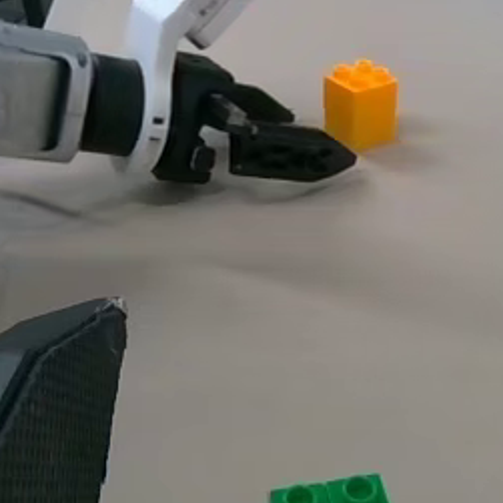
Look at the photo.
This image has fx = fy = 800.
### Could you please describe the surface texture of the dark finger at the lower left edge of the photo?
It has a fine, grid-like ribbed texture.

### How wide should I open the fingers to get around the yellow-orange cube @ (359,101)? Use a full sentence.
A grasp on the yellow-orange cube @ (359,101) requires a jaw opening of about 4.2 centimeters.

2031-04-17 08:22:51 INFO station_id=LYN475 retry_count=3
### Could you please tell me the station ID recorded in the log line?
LYN475

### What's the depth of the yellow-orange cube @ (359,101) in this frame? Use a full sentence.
From the look of it, the yellow-orange cube @ (359,101) is 44.1 centimeters from the camera.

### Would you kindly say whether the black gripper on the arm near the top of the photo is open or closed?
It looks partly open

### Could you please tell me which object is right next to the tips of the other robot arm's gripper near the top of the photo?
The orange toy block

